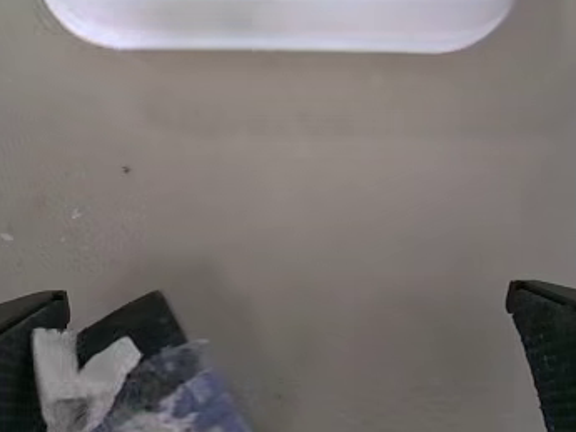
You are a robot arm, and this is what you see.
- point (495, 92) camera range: 12.1 centimetres.
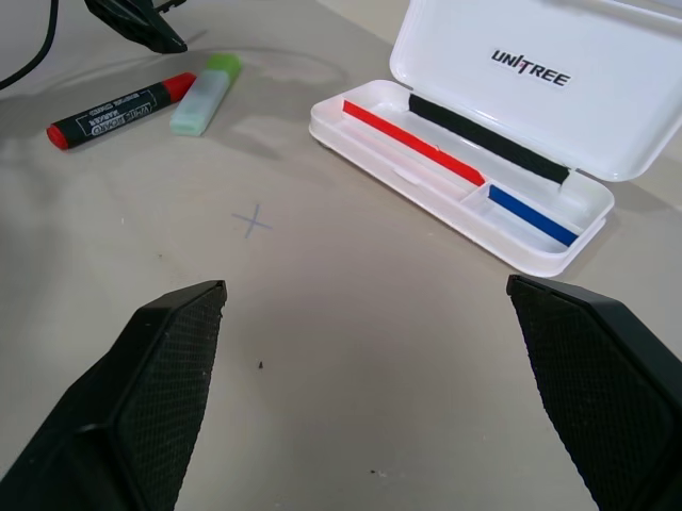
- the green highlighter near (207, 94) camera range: 34.6 centimetres.
